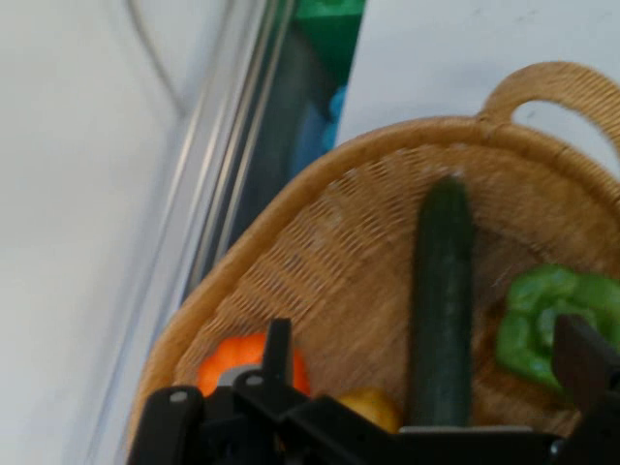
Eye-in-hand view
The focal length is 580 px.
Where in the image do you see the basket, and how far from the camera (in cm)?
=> [320, 253], 44.0 centimetres
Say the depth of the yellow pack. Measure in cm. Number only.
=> yellow pack not visible
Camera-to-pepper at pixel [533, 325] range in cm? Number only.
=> 31.1
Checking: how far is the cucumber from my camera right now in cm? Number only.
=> 36.1
